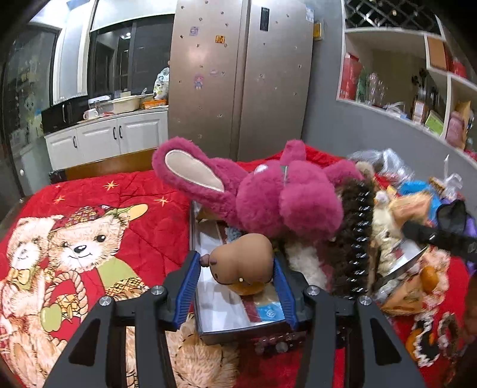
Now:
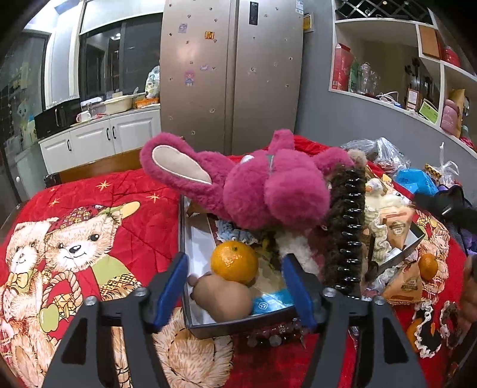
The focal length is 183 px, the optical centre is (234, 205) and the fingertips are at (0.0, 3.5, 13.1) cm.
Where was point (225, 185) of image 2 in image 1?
[238, 193]
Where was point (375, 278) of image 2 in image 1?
[378, 289]
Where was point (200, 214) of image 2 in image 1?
[209, 221]
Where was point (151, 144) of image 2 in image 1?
[164, 148]
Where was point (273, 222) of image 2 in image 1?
[285, 232]
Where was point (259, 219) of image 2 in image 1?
[273, 229]
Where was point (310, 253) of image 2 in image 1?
[318, 263]
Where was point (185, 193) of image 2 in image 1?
[197, 200]
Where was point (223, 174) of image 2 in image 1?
[235, 182]
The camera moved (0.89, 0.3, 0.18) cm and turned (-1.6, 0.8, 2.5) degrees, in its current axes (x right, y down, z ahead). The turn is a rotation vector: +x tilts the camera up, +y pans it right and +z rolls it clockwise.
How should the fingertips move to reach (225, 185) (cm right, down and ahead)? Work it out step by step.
In image 1: (238, 193)
Lens distortion: small
Without the rotation = (238, 193) rotated by (1.6, -0.8, -2.5) degrees = (235, 188)
Disparity in x = 235 - 225 = 10 px
Pixels from centre = 235 - 234 = 1 px
Depth = (focal length × move right - pixels from centre × move ahead) / disparity = (183 × 0.89 - 1 × 0.18) / 10 = (162.87 - 0.18) / 10 = 162.69 / 10 = 16.3 cm
Right of the camera = (x - centre x) × depth / focal length = (225 - 234) × 16.3 / 183 = -0.8 cm
Down from the camera = (y - centre y) × depth / focal length = (185 - 205) × 16.3 / 183 = -1.8 cm
Offset = (right, down, depth) - fingertips = (-0.8, -1.8, 16.3) - (0.0, 3.5, 13.1) = (-0.8, -5.3, 3.2) cm
Between the fingers? no
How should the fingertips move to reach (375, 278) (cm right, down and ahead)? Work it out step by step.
In image 1: (378, 289)
Lens distortion: too large to triangulate
Depth ≈ 14.1 cm
Right of the camera ≈ 15.0 cm
Down from the camera ≈ 7.7 cm
Offset = (right, down, depth) - fingertips = (15.0, 7.7, 14.1) - (0.0, 3.5, 13.1) = (15.0, 4.2, 1.0) cm
Between the fingers? no
